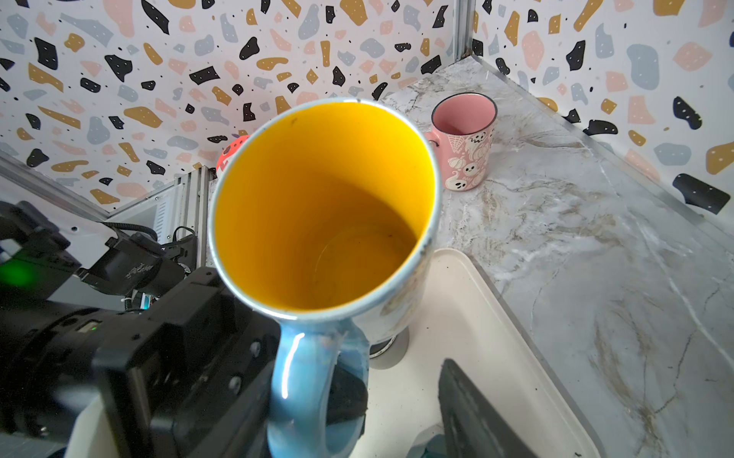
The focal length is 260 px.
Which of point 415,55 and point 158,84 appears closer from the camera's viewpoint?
point 158,84

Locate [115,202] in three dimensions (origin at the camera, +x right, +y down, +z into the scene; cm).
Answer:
(-63.4, -6.0, 66.6)

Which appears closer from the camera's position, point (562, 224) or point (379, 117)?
point (379, 117)

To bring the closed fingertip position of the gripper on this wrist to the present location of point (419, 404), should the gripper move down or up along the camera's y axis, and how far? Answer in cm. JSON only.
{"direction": "down", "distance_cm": 14.7}

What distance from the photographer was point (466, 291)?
1.160 ft

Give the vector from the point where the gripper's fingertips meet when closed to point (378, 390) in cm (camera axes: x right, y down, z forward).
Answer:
(2.2, 14.2, 22.8)

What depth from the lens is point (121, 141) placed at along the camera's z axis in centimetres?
57.6

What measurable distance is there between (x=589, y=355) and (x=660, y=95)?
1.106 feet

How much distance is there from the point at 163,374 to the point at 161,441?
0.022 m

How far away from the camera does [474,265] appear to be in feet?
1.222

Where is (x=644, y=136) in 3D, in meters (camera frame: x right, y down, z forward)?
(0.417, -0.125, 0.379)

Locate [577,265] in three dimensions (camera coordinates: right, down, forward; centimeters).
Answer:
(28.5, 4.8, 33.9)

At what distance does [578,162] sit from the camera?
0.414 metres

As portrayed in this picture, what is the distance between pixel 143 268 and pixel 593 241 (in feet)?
2.152

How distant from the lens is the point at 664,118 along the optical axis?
350 millimetres

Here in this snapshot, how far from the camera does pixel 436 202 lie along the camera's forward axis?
0.080m

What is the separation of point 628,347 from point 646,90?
325 mm

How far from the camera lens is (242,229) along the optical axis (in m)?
0.102

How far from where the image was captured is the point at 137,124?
1.854 ft

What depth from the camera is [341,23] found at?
55.6 centimetres

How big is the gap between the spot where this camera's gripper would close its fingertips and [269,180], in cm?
8.2

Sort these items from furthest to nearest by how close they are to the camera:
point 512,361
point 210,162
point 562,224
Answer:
point 210,162
point 562,224
point 512,361

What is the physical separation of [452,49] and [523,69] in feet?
0.693

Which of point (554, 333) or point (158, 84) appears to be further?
point (158, 84)

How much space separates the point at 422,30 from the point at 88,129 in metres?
0.765

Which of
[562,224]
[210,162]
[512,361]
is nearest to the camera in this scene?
[512,361]

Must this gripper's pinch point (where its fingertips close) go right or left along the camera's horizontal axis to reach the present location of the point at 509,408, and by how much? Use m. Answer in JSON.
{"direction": "right", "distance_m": 0.164}
